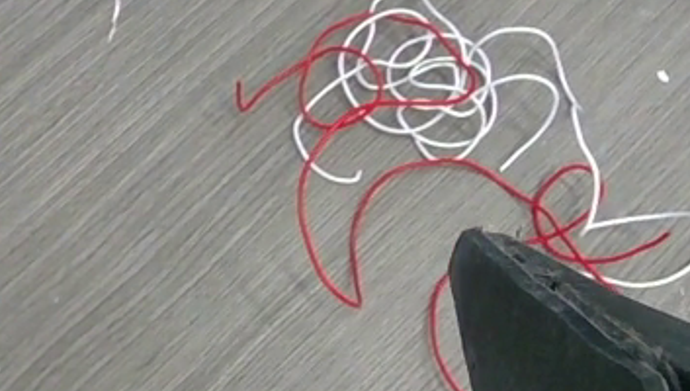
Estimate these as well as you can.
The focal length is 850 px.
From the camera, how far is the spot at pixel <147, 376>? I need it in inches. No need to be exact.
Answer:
13 in
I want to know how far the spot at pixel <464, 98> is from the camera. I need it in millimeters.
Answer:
370 mm
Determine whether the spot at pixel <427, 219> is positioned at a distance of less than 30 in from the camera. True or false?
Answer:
true
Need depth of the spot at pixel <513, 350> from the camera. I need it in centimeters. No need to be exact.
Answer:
13 cm
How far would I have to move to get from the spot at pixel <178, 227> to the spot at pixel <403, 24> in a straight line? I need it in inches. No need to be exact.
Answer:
5 in
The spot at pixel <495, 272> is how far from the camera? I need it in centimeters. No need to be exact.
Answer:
13 cm
